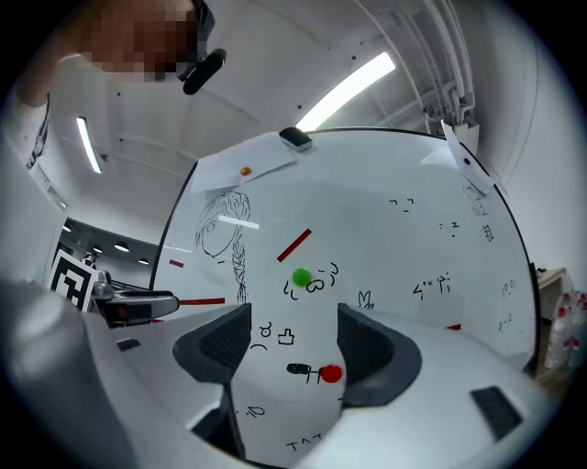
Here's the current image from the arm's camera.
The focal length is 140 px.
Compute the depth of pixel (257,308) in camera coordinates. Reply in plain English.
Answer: I'd say 0.210 m.
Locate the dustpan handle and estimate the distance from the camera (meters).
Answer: The camera can't see the dustpan handle from here.
